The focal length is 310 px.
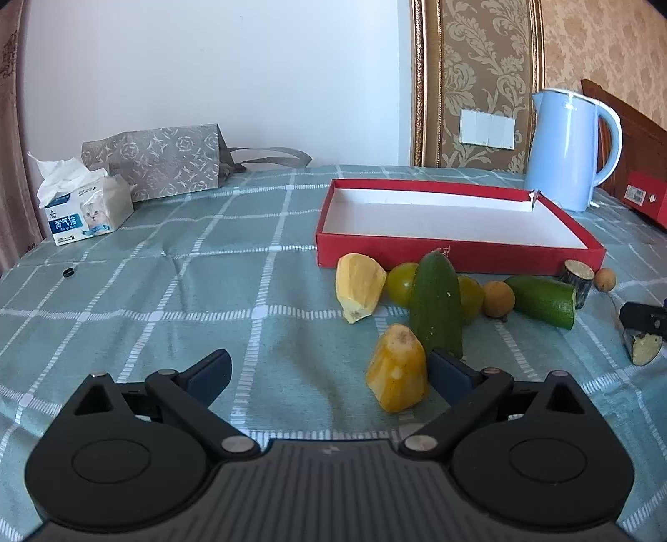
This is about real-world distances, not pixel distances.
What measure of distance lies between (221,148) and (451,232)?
0.434 meters

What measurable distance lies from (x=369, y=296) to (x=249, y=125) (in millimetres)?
695

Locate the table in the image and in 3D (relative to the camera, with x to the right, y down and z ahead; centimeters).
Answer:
(138,267), at (-20.8, -1.2, 29.3)

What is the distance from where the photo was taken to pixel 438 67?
1.925 feet

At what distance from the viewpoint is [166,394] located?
7.8cm

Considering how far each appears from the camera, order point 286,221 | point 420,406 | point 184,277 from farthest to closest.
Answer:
point 286,221 > point 184,277 > point 420,406

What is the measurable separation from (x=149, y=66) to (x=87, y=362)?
0.818m

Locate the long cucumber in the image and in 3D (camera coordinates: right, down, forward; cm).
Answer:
[436,309], at (6.1, 1.8, 17.3)

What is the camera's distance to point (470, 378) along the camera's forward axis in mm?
97

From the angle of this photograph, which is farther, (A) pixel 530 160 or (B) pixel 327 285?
(A) pixel 530 160

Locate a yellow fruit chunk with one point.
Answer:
(398,382)

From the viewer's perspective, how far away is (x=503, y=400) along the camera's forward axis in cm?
8.1

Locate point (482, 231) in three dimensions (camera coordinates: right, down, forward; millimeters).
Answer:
(184, -57, 345)

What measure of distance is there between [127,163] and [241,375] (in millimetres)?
488

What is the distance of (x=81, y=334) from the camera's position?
0.662 ft

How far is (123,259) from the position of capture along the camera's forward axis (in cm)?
31.2

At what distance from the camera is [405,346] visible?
5.78 inches

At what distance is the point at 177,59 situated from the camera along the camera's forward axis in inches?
23.52

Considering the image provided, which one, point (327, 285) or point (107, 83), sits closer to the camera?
point (327, 285)

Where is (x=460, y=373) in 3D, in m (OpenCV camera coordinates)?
(0.048, 0.035, 0.104)
